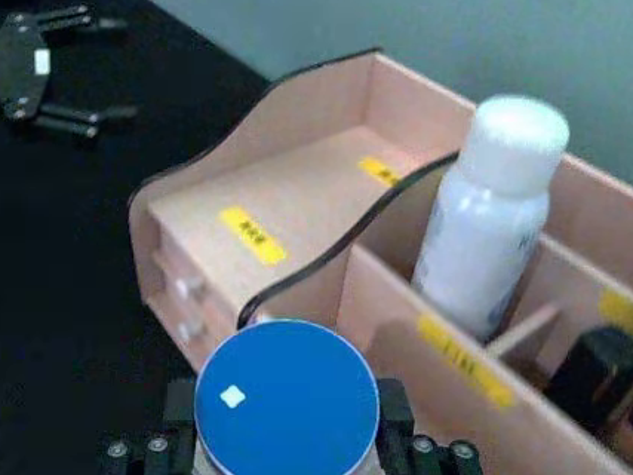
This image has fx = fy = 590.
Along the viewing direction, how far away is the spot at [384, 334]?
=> The camera sees the spot at [384, 334] at a depth of 294 millimetres.
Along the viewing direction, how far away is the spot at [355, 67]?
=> The camera sees the spot at [355, 67] at a depth of 381 millimetres.
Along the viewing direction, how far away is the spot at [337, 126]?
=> The camera sees the spot at [337, 126] at a depth of 406 millimetres.
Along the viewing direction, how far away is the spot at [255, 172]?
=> The camera sees the spot at [255, 172] at a depth of 365 millimetres.
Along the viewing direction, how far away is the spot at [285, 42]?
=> The camera sees the spot at [285, 42] at a depth of 605 millimetres.
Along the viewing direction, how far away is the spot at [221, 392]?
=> The camera sees the spot at [221, 392] at a depth of 153 millimetres.
